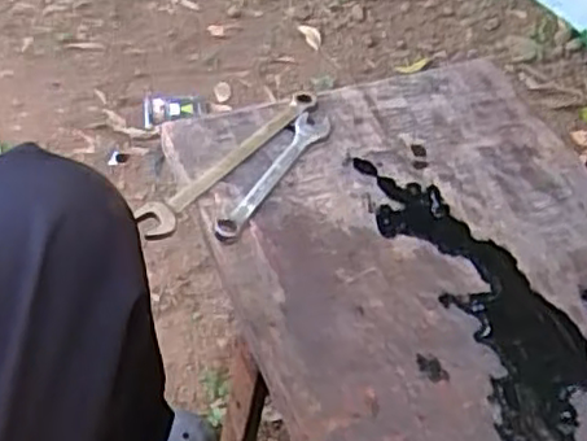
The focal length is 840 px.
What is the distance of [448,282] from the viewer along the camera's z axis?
1.843 feet

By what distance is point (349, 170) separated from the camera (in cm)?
61.9

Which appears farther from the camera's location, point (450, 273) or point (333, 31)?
point (333, 31)

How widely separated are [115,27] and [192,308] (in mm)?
560

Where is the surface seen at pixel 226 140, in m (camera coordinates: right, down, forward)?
(-0.050, -0.059, 0.625)

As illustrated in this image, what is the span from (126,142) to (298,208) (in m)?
0.67

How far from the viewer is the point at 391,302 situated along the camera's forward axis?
547 mm

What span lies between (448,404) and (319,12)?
1.05 metres

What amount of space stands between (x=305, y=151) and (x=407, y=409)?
21.1 cm

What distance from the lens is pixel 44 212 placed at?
0.42 meters

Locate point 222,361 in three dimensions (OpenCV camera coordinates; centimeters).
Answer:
(-8.5, 16.6, 100.7)

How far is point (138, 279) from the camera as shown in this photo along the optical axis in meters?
0.46

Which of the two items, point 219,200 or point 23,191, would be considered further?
point 219,200

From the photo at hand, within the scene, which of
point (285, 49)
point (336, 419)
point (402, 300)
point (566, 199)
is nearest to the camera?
point (336, 419)

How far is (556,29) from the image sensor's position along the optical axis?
147.3 centimetres

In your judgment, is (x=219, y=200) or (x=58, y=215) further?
(x=219, y=200)

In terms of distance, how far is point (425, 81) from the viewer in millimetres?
694

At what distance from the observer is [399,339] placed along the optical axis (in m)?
0.53

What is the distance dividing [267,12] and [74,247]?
3.588ft

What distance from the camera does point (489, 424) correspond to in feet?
1.65

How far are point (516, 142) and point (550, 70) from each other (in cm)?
83.4

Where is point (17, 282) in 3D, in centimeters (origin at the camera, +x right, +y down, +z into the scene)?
(-13.5, 3.0, 40.5)

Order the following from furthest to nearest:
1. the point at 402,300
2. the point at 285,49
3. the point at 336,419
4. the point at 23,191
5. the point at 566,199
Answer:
1. the point at 285,49
2. the point at 566,199
3. the point at 402,300
4. the point at 336,419
5. the point at 23,191
